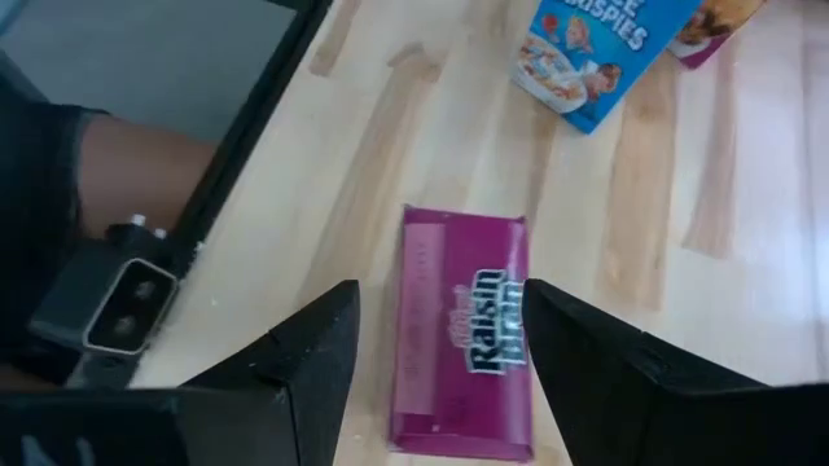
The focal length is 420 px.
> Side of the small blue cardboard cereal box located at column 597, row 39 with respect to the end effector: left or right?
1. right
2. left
1
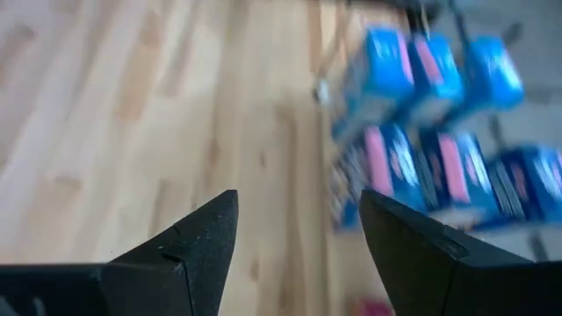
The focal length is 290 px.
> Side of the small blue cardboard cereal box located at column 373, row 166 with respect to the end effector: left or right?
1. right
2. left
1
